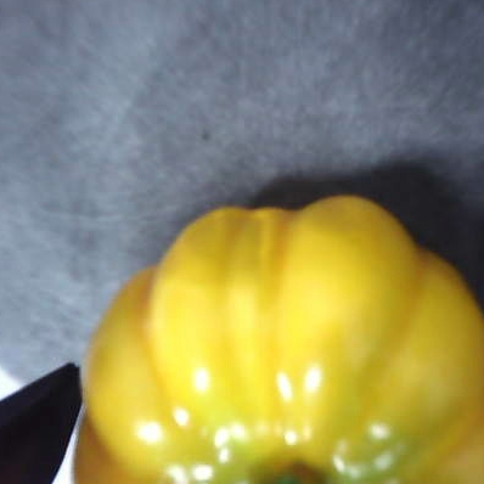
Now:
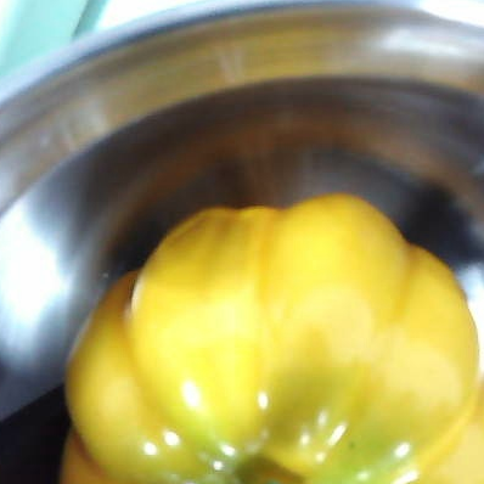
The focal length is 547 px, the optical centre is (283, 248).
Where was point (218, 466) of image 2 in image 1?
moved
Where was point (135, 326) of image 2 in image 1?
moved
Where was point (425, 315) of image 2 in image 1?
moved
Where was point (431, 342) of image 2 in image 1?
moved
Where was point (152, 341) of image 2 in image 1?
moved
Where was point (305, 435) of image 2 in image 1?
moved
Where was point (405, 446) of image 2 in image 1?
moved
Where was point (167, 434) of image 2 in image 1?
moved
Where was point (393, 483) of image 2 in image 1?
moved
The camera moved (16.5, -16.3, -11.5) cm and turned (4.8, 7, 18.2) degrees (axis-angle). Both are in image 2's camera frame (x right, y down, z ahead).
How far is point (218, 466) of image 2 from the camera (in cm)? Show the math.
In image 1: it moved, so can't triangulate
Depth by eye ≈ 6.7 cm
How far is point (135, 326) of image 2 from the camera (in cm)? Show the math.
In image 1: it moved, so can't triangulate
Depth by eye ≈ 7.4 cm
